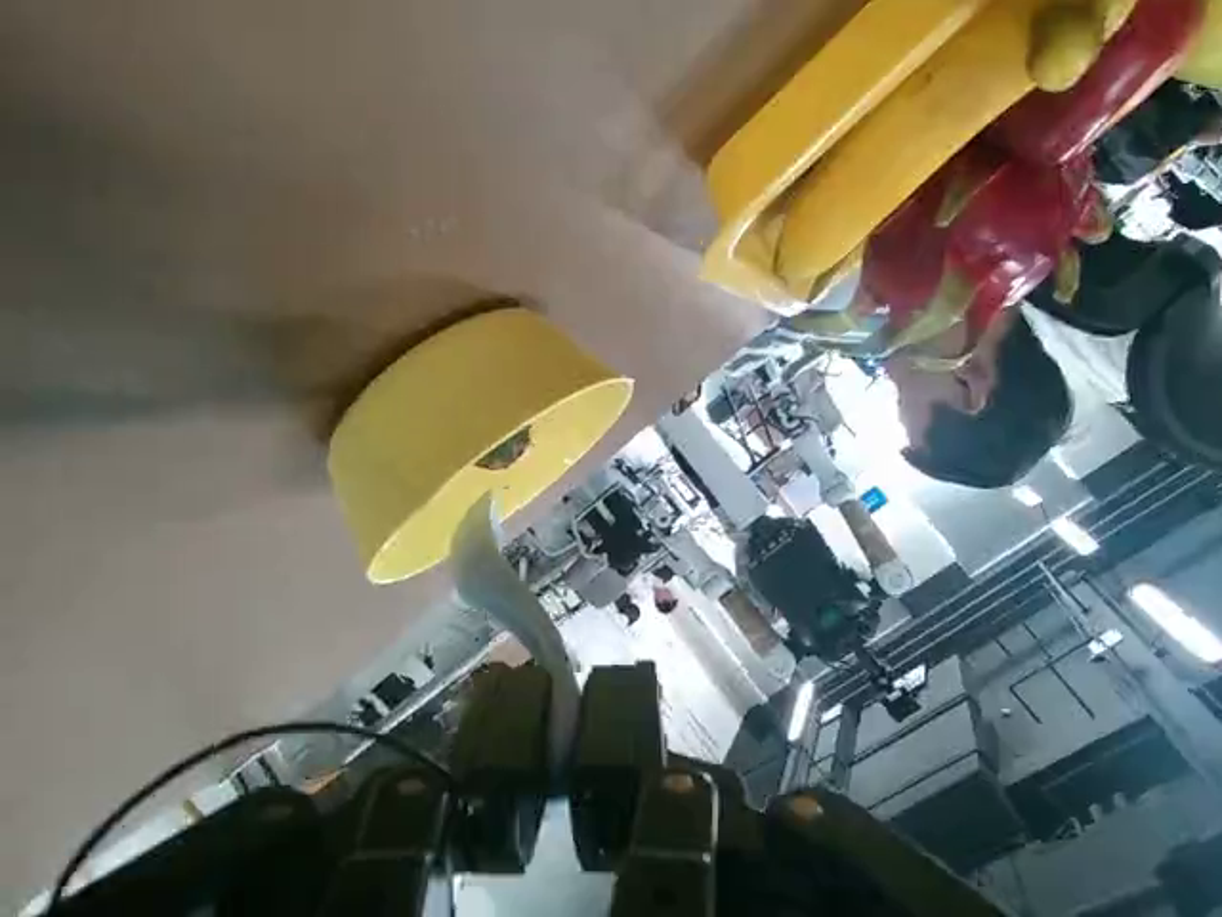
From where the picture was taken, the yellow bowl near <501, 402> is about twenty-two centimetres away.
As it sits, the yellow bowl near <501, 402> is five centimetres tall.
